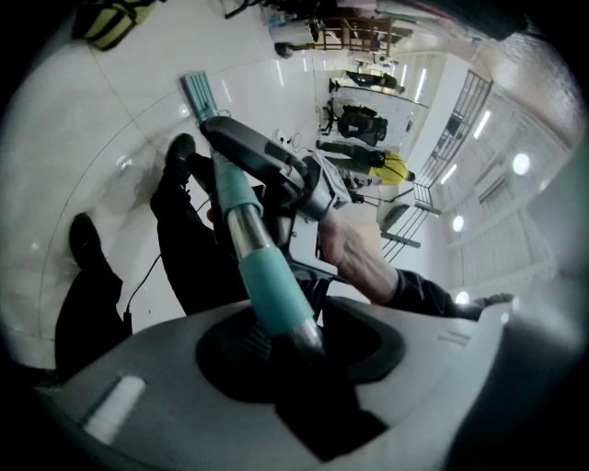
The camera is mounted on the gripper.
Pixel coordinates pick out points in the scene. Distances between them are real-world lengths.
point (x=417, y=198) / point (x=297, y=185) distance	5.55 meters
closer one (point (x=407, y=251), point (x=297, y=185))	point (x=297, y=185)
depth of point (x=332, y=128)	2.20 meters
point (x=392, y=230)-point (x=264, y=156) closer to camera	point (x=264, y=156)
